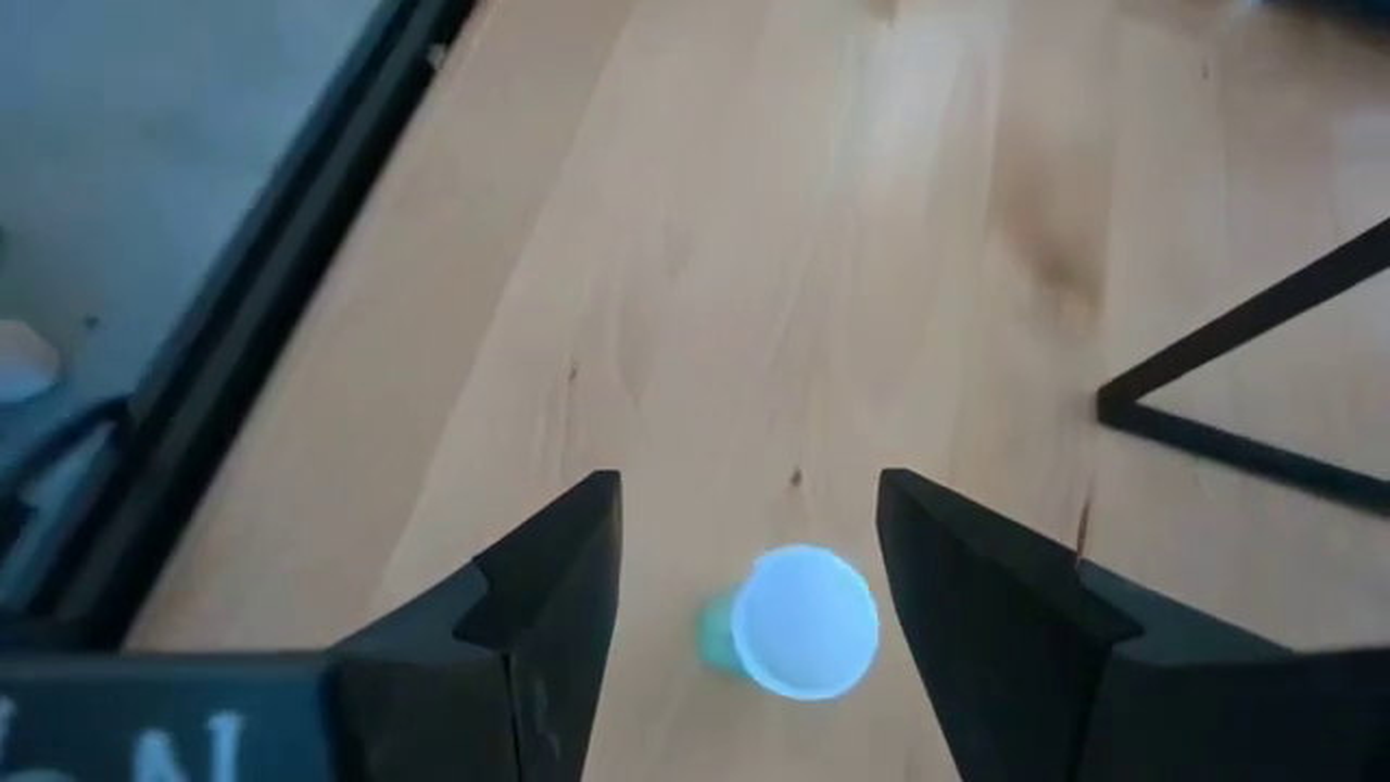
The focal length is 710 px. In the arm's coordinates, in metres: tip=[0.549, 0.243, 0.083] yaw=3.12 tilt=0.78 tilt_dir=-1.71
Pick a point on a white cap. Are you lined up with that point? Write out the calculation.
White cap: at (804, 620)
Where the gripper would land, going straight down: (695, 590)
Offset right in the picture ≈ 0.012 m
Offset up in the picture ≈ -0.014 m
Picture right, in the arm's axes = (cos(yaw), sin(yaw)) = (cos(3.12), sin(3.12)) = (-1.000, 0.022)
Picture up, in the arm's axes = (-sin(yaw), cos(yaw)) = (-0.022, -1.000)
Move = offset right × picture right + offset up × picture up = 0.012 × (-1.000, 0.022) + (-0.014) × (-0.022, -1.000) = (-0.012, 0.014) m
Goal = tip + move = (0.549, 0.243) + (-0.012, 0.014) = (0.537, 0.257) m
Distance to move = √((-0.012)² + 0.014²) = 0.018 m
Lined up (within 0.02 m)? 0.018 < 0.02, so yes
